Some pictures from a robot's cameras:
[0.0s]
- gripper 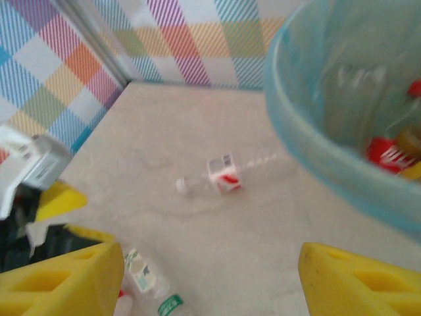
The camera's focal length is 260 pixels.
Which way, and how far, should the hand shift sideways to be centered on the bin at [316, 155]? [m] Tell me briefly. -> 0.067 meters to the right.
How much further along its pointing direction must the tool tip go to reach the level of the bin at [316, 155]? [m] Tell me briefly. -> Roughly 0.078 meters ahead of the tips.
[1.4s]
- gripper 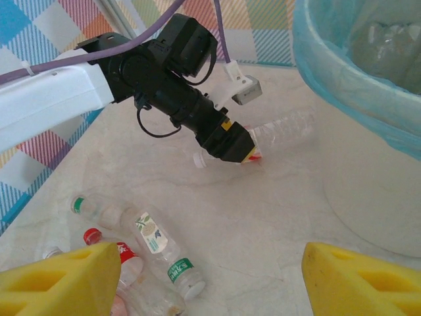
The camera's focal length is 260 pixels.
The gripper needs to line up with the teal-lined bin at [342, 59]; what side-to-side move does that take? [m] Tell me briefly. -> About 0.082 meters to the right.
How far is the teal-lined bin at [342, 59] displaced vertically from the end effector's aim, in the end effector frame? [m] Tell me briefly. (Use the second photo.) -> You need 0.058 meters up.
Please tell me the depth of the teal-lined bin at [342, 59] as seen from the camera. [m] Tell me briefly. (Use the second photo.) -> Roughly 0.159 meters.
